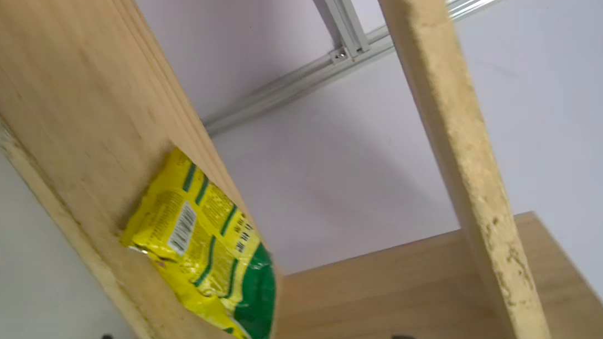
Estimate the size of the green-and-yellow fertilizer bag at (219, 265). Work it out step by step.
Real size ≈ 13.7 cm
Edge pixels: (146, 191), (272, 318)
Size in pixels = sqrt((272 - 146)^2 + (318 - 191)^2) = 179 px
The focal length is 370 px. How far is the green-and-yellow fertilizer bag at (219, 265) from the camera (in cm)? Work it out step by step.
Depth = focal length * real size / size in pixels = 370 * 13.7 / 179 = 28.3 cm
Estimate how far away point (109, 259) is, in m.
0.234
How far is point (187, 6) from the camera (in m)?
0.500
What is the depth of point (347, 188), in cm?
53.1
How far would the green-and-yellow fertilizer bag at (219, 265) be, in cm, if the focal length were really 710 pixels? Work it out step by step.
Depth = focal length * real size / size in pixels = 710 * 13.7 / 179 = 54.3 cm
